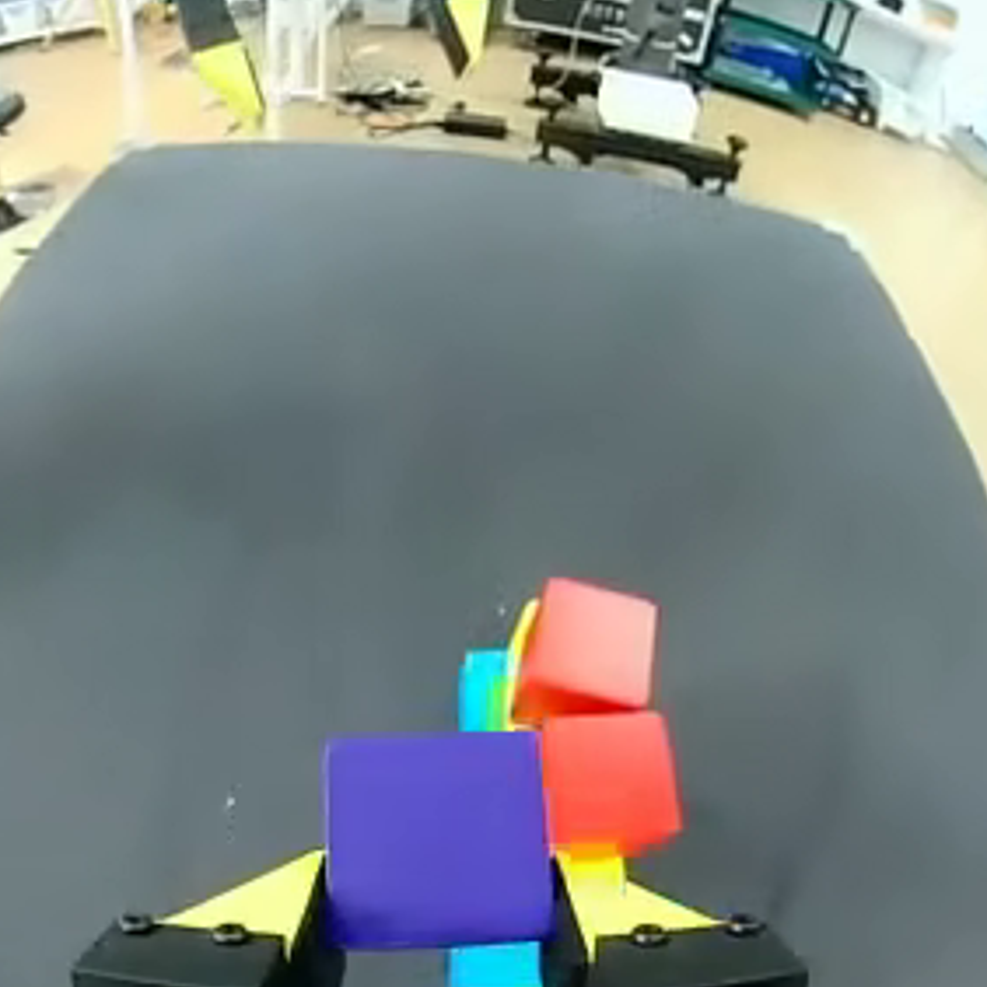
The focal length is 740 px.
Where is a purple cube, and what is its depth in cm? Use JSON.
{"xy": [439, 862], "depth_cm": 9.0}
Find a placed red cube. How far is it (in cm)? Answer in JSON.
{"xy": [610, 775], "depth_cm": 16.1}
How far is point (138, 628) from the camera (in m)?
0.295
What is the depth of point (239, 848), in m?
0.253
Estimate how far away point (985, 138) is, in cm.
298.5
